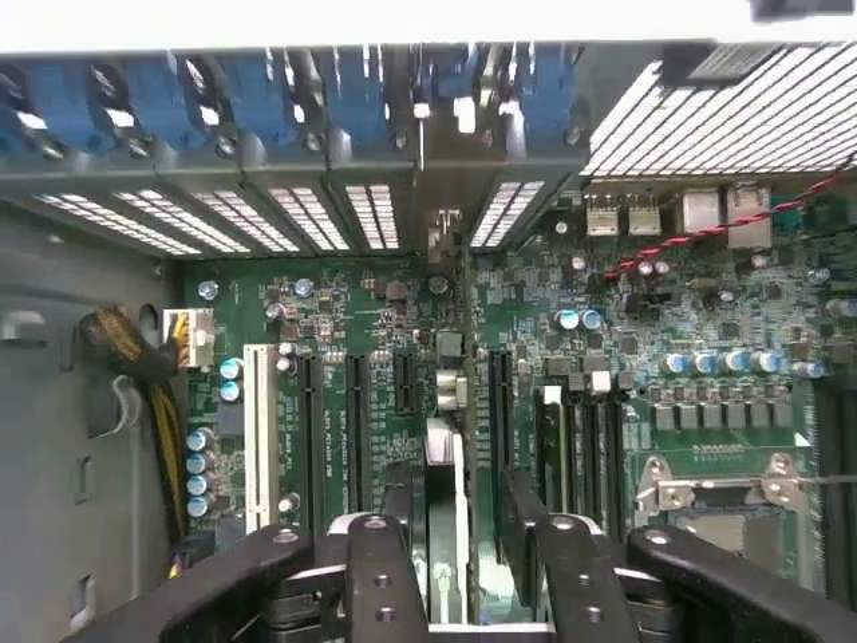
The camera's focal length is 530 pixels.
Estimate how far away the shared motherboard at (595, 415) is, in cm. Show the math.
Actual size ≈ 27.2 cm
Opposite edges: (193, 452), (816, 395)
Apparent size = sqrt((816 - 193)^2 + (452 - 395)^2) = 626 px
Depth = focal length * actual size / apparent size = 530 * 27.2 / 626 = 23.0 cm
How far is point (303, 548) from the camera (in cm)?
9.3
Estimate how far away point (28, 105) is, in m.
0.115
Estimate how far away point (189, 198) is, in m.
0.143
